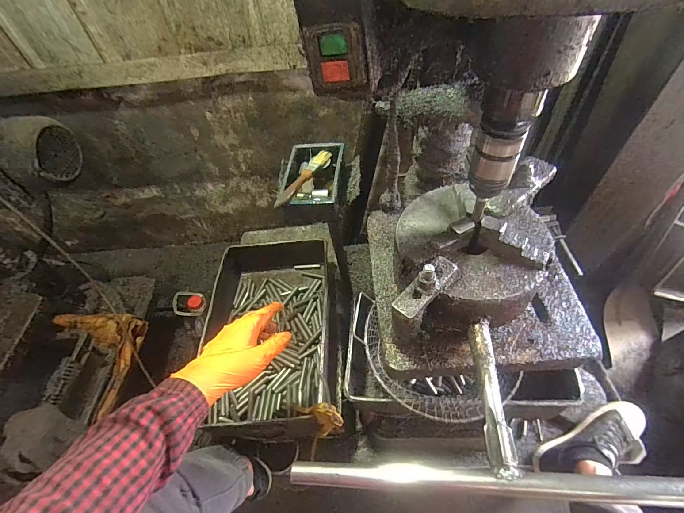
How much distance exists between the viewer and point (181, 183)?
62.96 inches

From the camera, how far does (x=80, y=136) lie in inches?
51.99

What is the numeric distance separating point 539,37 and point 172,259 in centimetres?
198.7

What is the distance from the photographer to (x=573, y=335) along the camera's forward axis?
43.5 cm

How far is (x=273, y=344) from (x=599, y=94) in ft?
4.058

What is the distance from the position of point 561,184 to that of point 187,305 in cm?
143.1

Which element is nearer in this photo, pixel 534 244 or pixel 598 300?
pixel 534 244

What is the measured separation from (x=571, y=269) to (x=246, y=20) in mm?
1144

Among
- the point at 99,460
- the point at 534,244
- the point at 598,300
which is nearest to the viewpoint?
the point at 99,460

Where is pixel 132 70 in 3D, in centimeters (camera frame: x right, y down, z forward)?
(-66.9, -59.5, 110.0)

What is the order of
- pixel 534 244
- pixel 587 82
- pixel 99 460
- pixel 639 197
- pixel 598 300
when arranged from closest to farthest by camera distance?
pixel 99 460 < pixel 534 244 < pixel 639 197 < pixel 587 82 < pixel 598 300

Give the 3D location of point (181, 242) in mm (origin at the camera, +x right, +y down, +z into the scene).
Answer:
(-889, -79, 1902)

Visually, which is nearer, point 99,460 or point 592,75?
point 99,460

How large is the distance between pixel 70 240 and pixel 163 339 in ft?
2.668

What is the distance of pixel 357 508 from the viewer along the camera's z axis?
112.1 cm

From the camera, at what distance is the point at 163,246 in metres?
1.897

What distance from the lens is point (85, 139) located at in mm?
1346

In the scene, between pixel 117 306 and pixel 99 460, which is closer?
pixel 99 460

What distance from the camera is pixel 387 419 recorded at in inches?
31.34

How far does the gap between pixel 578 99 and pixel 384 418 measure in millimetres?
1193

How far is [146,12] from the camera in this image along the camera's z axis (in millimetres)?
989

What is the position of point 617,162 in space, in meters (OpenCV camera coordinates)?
(0.700, -0.239, 0.876)

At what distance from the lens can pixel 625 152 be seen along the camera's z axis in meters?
0.856
